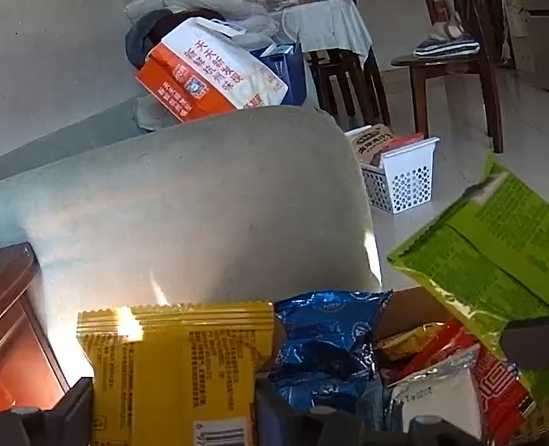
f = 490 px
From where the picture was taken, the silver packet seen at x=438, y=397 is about 255 millimeters away.
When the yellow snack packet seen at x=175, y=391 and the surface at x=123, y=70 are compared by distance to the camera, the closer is the yellow snack packet seen at x=175, y=391.
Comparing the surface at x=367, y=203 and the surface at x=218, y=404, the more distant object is the surface at x=367, y=203.
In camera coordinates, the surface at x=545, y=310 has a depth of 146 millimeters.
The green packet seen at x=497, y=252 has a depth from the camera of 159 millimeters.
